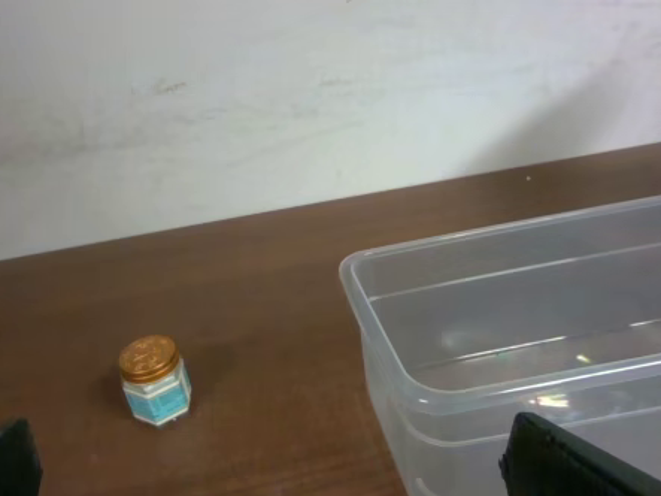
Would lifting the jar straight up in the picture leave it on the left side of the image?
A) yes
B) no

A

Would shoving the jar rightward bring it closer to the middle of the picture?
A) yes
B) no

A

